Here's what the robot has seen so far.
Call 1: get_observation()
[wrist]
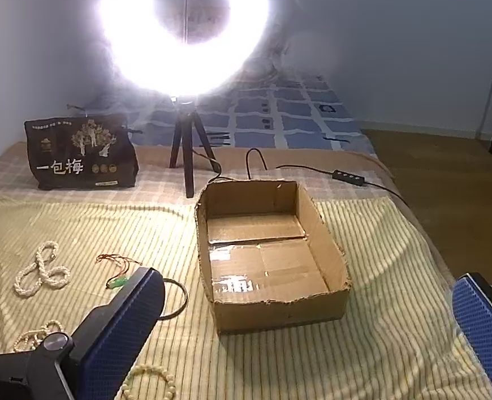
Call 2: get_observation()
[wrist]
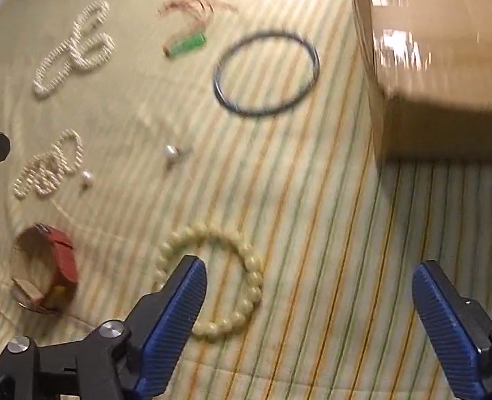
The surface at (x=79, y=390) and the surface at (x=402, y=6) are 0.270m apart.
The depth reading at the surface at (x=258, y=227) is 0.183m.
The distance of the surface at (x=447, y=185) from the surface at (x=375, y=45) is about 0.101m.
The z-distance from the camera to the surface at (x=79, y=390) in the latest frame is 0.060m.
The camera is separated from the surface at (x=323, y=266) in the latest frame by 0.166m.
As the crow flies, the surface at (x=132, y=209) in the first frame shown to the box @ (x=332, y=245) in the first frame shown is 0.364m.
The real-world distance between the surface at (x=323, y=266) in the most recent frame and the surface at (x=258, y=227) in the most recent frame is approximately 0.039m.
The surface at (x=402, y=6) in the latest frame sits 0.202m from the camera.
